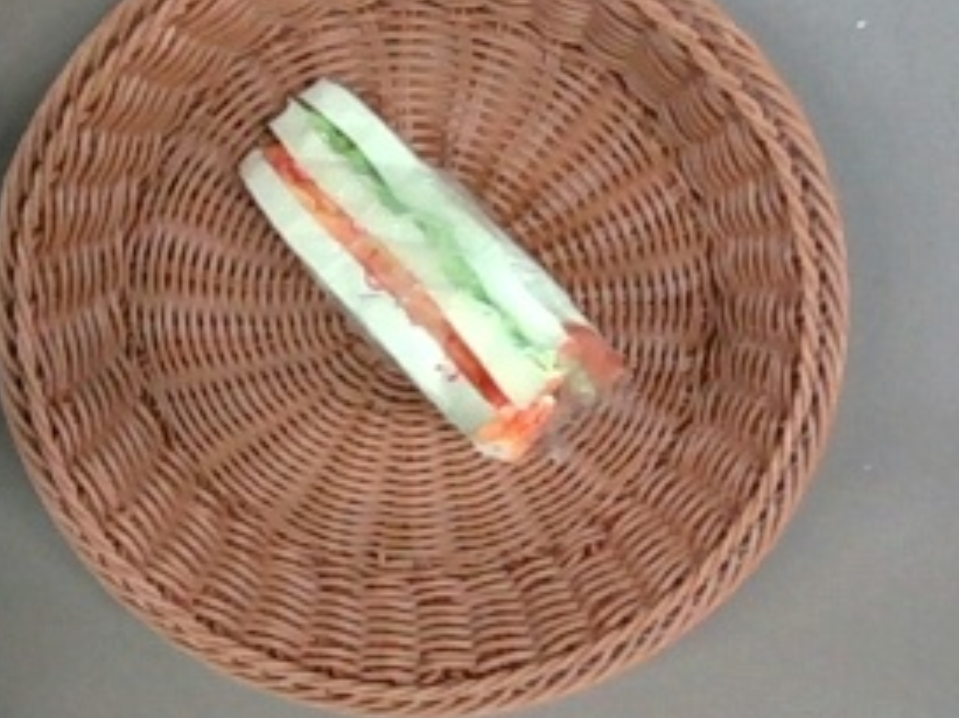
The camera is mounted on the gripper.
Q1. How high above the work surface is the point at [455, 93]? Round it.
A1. Its height is 2 centimetres.

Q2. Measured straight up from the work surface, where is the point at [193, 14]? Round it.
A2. Its height is 5 centimetres.

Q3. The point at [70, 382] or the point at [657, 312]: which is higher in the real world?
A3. It's the point at [70, 382].

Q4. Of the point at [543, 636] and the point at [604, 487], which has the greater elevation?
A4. It's the point at [543, 636].

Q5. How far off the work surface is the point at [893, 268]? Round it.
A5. Its height is 0 centimetres.

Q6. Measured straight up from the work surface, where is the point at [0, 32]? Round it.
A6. Its height is 0 centimetres.

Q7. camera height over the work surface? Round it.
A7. It's 50 centimetres up.

